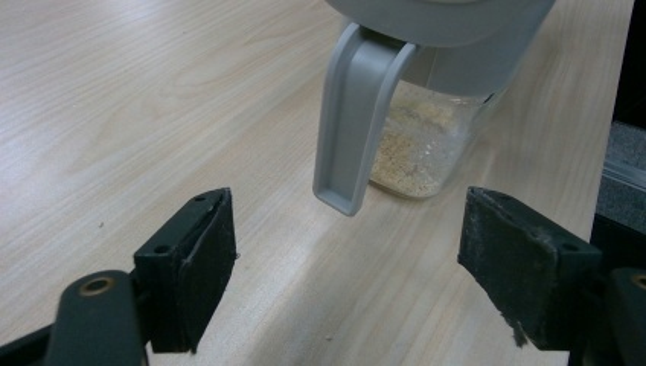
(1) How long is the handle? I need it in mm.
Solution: 67
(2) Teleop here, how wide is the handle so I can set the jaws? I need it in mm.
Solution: 21
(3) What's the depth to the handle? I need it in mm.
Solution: 102
